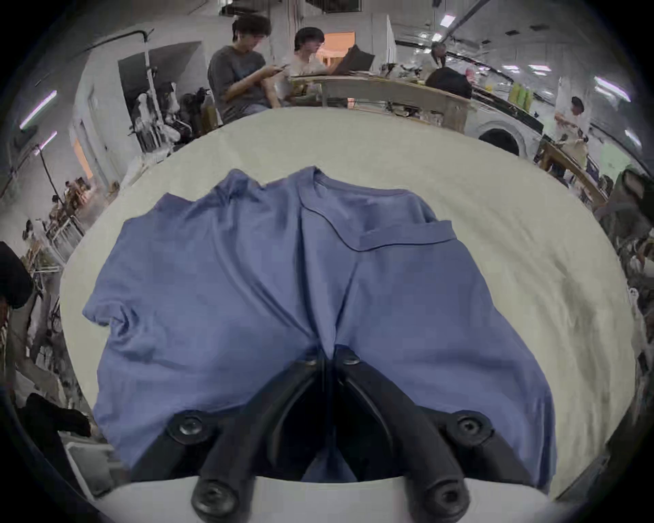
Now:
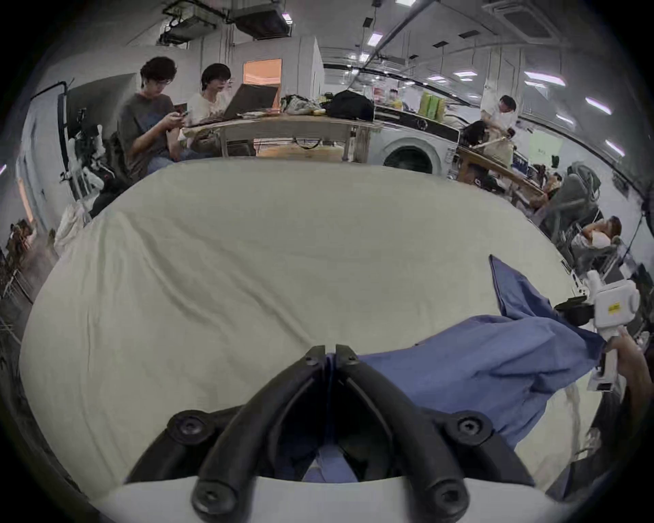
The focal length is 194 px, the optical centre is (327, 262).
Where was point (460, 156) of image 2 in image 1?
[544, 149]
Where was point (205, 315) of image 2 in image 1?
[429, 188]
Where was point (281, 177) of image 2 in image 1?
[413, 126]
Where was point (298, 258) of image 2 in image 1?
[475, 176]
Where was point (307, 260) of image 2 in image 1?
[481, 179]
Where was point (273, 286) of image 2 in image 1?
[470, 185]
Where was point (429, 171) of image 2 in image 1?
[516, 157]
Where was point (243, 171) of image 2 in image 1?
[371, 116]
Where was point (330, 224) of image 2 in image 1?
[480, 164]
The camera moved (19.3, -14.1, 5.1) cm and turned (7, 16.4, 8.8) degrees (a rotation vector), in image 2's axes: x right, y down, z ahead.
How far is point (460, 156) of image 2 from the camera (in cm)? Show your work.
Match in image 1: (544, 149)
Lens distortion: too large to triangulate
Depth by eye ≈ 97.4 cm
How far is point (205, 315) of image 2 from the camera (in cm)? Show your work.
Match in image 1: (429, 188)
Lens distortion: too large to triangulate
Depth by eye ≈ 19.6 cm
